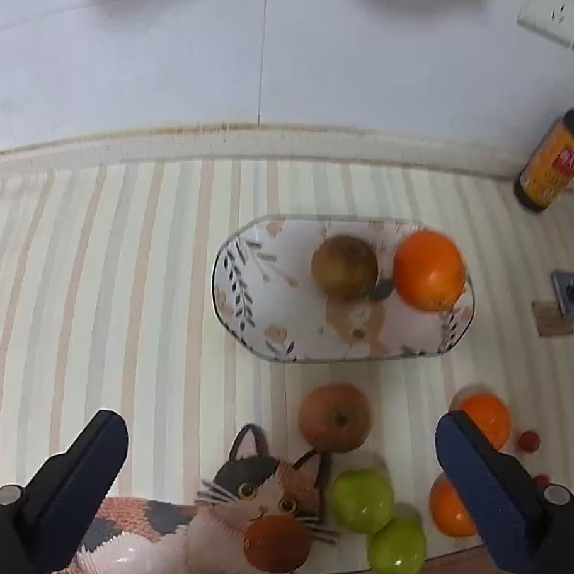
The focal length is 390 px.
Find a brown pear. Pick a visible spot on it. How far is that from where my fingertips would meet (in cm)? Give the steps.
Where the fingertips would meet: at (278, 401), depth ~ 13.1 cm
Brown pear: at (344, 267), depth ~ 35.1 cm
Forward = object depth - fingertip depth = 35.1 - 13.1 = 22.0 cm
Right of the fingertips ~ 6.0 cm
Down from the fingertips ~ -6.5 cm
Straight-line distance = sqrt(forward**2 + right**2 + down**2) = sqrt(22.0**2 + 6.0**2 + (-6.5)**2) = 23.7 cm
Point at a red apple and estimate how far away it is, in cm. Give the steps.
Pixel: (334, 416)
Edges: (297, 421), (371, 415)
Apparent size = sqrt((371 - 297)**2 + (421 - 415)**2) = 74 px
Real size ~ 6.2 cm
Distance from the camera = focal length * real size / apparent size = 390 * 6.2 / 74 = 32.7 cm
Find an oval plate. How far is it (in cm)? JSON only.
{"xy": [236, 289], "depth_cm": 38.6}
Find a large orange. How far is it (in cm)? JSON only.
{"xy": [430, 270], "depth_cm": 34.1}
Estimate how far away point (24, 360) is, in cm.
35.0
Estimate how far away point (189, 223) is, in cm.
43.1
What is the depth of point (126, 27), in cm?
29.2
